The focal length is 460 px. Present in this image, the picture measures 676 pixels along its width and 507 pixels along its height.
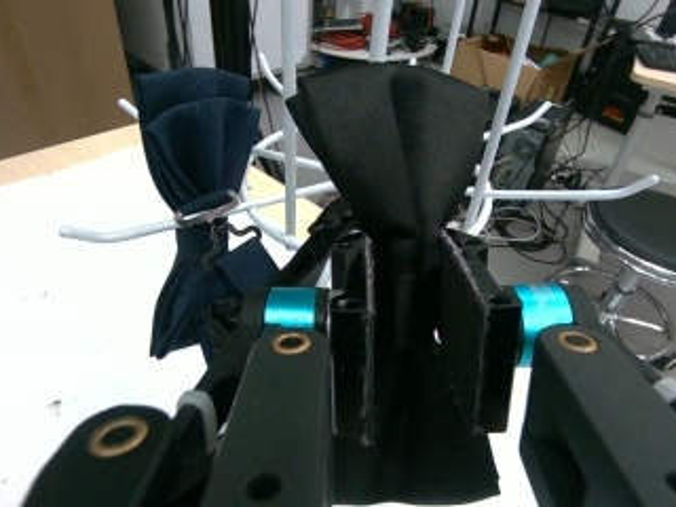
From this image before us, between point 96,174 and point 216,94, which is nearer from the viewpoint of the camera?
point 216,94

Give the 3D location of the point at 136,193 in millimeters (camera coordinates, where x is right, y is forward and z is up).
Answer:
(-223, 516, 67)

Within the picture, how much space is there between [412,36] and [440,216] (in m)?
3.122

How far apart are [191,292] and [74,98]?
204.2 centimetres

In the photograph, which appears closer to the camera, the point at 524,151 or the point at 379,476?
the point at 379,476

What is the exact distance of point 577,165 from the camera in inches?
79.06

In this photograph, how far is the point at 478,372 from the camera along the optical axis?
0.076m

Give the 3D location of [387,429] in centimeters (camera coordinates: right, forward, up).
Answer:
(1.0, 9.3, -3.6)

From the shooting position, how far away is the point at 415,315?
0.314 ft

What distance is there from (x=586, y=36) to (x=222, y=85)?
284.8cm

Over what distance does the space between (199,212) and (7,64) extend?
6.478 feet

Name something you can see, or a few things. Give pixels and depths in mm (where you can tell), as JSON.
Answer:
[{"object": "black bow tie", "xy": [396, 136]}, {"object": "round stool", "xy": [666, 239], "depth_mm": 907}, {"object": "dark navy bow tie", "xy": [197, 176]}]

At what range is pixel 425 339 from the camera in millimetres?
95

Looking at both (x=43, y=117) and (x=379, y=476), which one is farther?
(x=43, y=117)

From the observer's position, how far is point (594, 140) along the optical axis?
2262 millimetres

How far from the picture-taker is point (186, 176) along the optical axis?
0.493 feet

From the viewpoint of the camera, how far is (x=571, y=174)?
73.54 inches

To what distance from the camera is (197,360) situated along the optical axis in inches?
13.92
